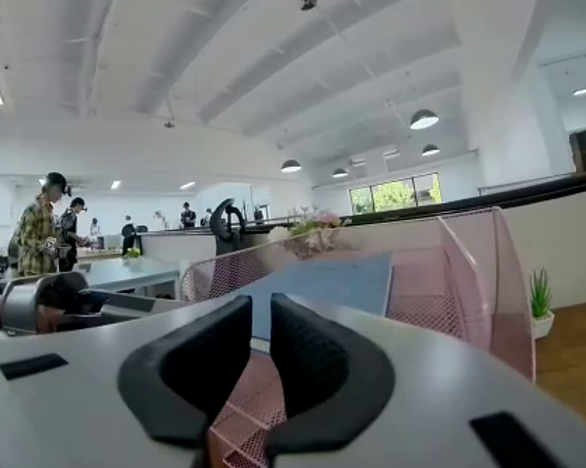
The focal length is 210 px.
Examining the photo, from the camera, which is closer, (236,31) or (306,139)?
(236,31)

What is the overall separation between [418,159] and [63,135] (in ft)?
27.486

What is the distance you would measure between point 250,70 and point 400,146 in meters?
4.460

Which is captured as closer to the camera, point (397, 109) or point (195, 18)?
point (195, 18)

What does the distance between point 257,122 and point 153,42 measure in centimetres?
306.3

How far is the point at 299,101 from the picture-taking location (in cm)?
417.1

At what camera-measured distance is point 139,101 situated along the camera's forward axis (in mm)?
2917

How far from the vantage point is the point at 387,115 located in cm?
466.5

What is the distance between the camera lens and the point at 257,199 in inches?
214.28

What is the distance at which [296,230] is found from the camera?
55.0 centimetres

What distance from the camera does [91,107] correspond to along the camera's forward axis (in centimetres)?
232.5

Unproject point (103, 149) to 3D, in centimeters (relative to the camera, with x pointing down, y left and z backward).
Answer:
(-156.6, 381.2, -299.7)

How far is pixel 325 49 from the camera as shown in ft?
8.837

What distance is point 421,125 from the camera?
10.288 ft

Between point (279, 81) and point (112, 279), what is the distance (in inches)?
163.17

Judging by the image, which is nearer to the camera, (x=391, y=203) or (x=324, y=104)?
(x=324, y=104)

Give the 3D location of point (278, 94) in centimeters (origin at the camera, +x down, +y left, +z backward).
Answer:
(-290.7, 23.7, -382.2)
